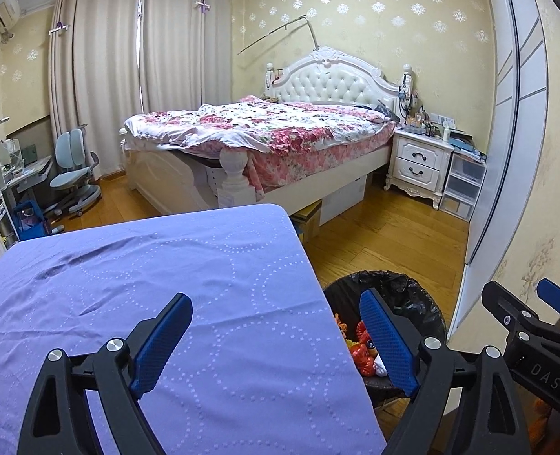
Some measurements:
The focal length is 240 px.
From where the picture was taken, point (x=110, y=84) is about 184.3 cm away.
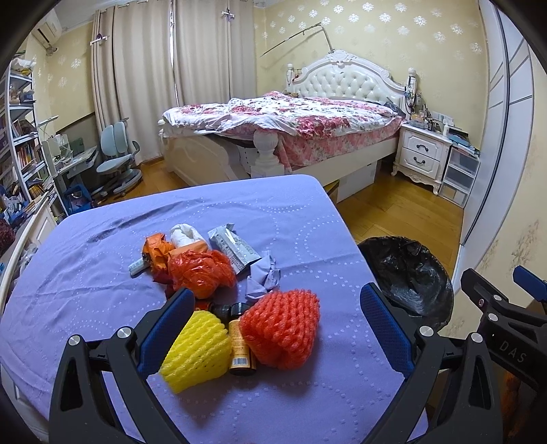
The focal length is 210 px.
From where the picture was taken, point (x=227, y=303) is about 21.7 cm away.
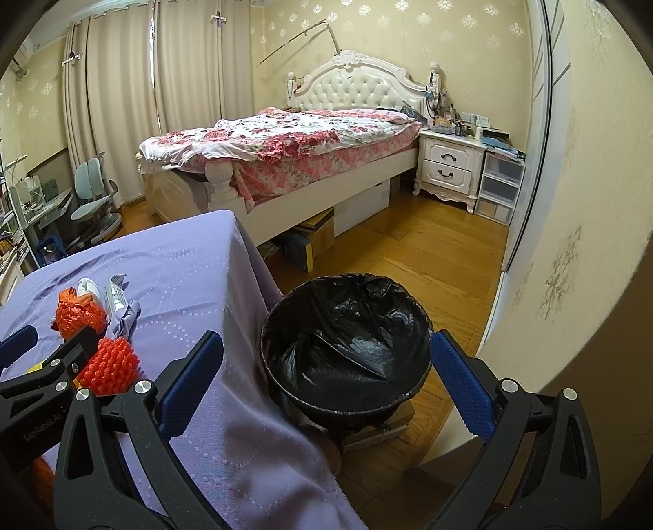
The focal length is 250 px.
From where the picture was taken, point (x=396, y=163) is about 162.2 cm away.
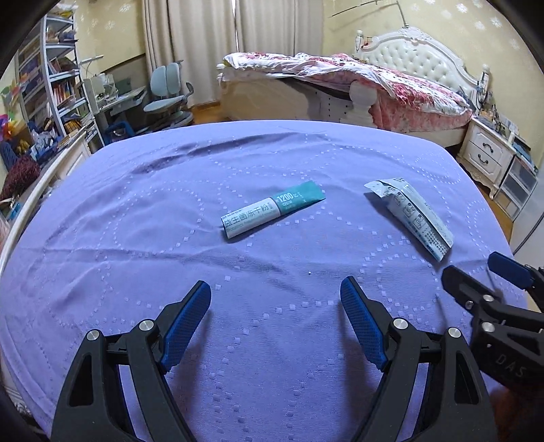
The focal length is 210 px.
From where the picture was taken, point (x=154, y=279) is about 13.3 cm away.
